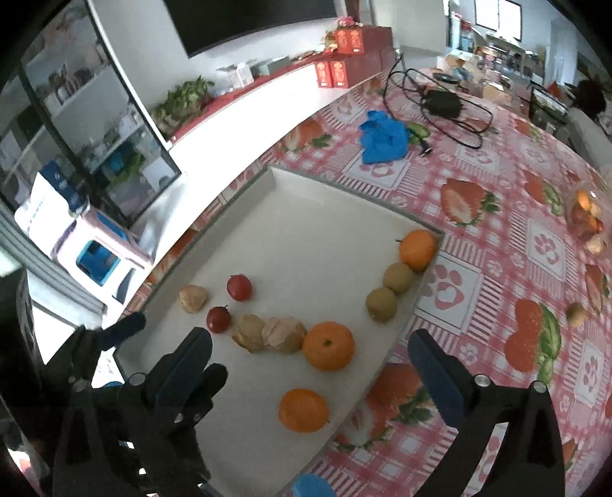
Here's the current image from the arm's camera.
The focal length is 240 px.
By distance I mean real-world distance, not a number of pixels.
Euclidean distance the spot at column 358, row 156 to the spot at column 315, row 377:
27.7 centimeters
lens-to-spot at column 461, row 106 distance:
29.8 centimeters
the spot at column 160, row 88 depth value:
100.7 centimeters
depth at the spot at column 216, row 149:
141.0 centimeters
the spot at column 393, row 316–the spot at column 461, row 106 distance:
41.6 centimeters
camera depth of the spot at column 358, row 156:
29.9 centimeters
